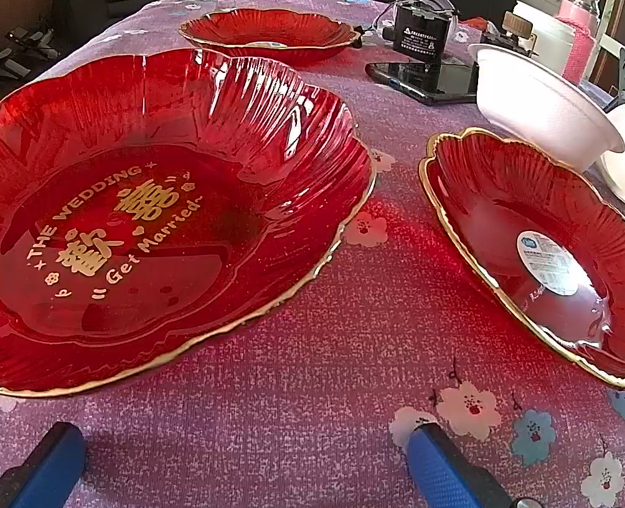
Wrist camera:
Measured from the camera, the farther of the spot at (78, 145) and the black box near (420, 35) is the black box near (420, 35).
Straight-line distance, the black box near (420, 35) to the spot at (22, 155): 15.0 inches.
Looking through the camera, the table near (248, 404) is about 4.4 inches away.
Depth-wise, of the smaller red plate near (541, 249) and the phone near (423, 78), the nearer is the smaller red plate.
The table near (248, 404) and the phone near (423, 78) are 11.8 inches apart.
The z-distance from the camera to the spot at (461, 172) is 7.6 inches.
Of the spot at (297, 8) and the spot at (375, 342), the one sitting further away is the spot at (297, 8).
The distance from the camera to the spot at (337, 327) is 5.3 inches.
